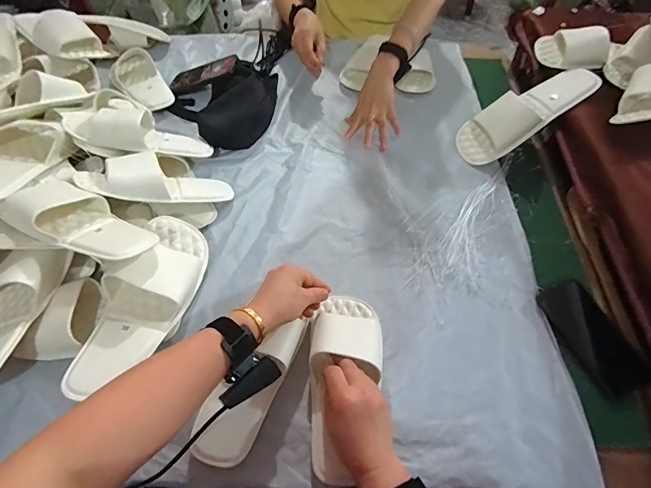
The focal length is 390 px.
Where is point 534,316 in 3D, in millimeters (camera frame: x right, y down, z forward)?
(306, 107, 566)

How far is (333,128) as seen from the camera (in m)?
0.785

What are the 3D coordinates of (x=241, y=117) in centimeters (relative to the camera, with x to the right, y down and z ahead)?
(-15.8, -23.8, 72.8)

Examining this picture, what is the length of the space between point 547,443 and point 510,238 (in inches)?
11.96

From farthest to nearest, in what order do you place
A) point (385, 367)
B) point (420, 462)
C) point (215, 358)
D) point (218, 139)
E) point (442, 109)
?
point (442, 109) → point (218, 139) → point (385, 367) → point (420, 462) → point (215, 358)

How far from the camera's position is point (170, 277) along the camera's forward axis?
538 mm

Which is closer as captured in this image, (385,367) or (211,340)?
(211,340)

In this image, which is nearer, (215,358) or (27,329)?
(215,358)

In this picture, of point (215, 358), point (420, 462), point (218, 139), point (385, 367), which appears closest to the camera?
point (215, 358)

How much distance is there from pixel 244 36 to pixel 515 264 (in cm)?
82.5

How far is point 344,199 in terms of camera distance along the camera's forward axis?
0.677 m

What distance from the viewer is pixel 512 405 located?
1.650ft

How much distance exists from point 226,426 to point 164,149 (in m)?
0.464

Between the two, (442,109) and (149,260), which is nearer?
(149,260)

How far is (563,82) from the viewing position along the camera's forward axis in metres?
0.729

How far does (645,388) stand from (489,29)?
234.9cm

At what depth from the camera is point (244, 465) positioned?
0.464 metres

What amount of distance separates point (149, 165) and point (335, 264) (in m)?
0.332

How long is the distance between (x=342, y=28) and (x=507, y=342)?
0.933 meters

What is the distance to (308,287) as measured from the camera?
516 millimetres

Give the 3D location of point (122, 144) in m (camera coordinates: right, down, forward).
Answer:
(-0.339, -0.166, 0.645)

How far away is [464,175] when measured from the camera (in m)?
0.713

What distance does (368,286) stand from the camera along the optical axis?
0.593 meters
